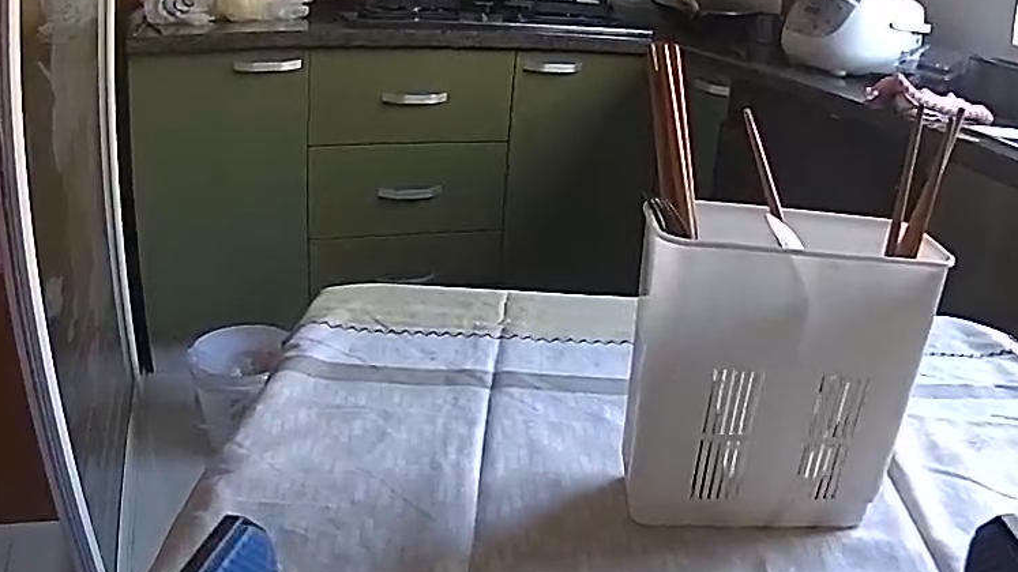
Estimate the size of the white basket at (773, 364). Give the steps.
Physical size ≈ 16.4 cm
Edges: (770, 526), (801, 211)
Apparent size = √((801 - 770)² + (526 - 211)²) = 317 px
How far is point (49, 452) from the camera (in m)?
0.842
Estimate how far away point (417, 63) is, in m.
1.759
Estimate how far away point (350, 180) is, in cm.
180.1
